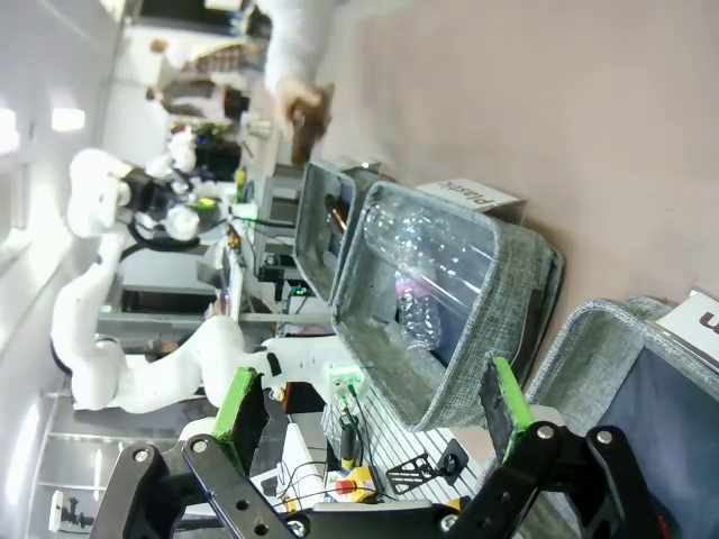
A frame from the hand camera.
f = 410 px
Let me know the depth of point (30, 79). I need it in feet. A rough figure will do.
It's roughly 7 ft from the lens.
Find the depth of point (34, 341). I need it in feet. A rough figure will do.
It's 9 ft away.
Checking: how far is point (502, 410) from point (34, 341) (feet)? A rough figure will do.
That's roughly 12 ft.
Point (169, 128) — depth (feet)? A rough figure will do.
I'd say 14 ft.
